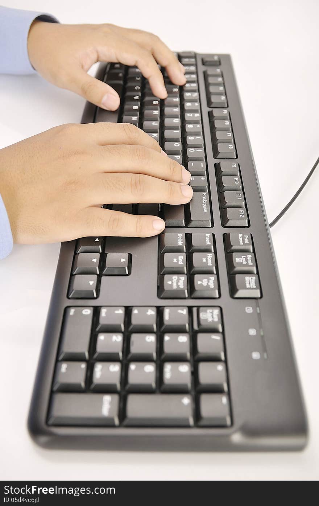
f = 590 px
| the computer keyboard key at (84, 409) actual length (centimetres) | 4 |
